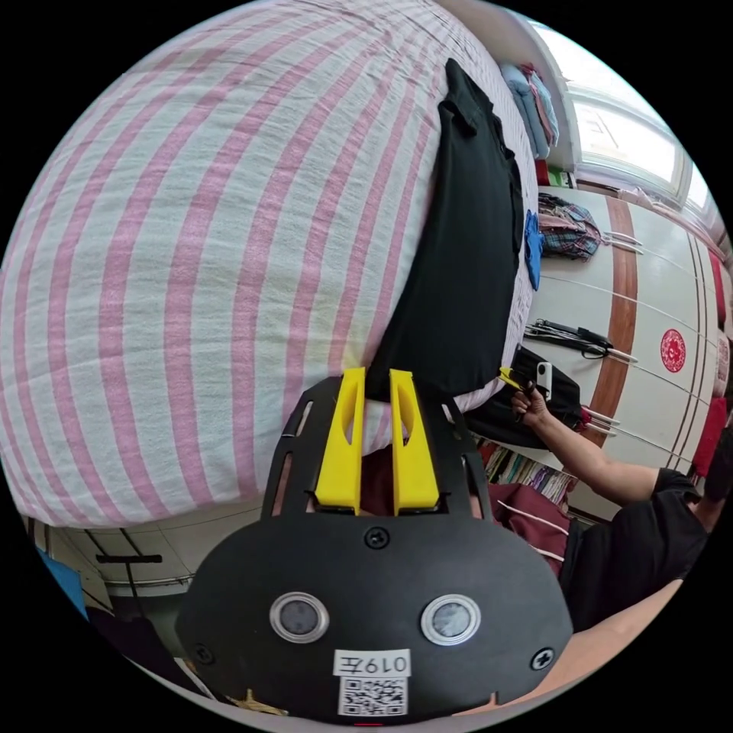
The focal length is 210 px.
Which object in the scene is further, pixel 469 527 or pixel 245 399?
pixel 245 399

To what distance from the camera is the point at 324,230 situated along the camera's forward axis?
126 mm

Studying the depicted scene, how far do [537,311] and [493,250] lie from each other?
152.3 cm

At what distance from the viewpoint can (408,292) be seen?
196 mm

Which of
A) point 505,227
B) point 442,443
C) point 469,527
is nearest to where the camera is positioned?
point 469,527

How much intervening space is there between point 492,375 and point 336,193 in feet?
1.903

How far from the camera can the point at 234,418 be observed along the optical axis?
118mm

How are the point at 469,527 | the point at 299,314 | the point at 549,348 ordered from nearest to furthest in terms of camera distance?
the point at 469,527, the point at 299,314, the point at 549,348

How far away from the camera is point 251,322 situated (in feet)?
0.370

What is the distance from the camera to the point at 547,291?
4.269 ft

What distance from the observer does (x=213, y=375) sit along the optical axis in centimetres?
10.3

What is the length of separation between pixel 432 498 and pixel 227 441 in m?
0.127

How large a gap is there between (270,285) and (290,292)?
0.047 feet

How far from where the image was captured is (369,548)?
43 mm

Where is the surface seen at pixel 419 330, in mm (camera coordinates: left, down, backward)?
(-53, -45, -223)

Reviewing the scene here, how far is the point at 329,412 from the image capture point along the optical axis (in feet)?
0.307

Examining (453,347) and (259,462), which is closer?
(259,462)

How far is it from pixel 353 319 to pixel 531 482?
6.967 ft

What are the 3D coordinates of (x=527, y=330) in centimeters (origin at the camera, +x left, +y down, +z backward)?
(-127.0, -33.5, -142.9)

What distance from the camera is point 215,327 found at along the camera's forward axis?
9.8 cm

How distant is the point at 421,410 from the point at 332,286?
0.107 metres

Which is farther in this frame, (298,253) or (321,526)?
(298,253)

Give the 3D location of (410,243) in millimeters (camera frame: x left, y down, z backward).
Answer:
(-39, -128, -187)
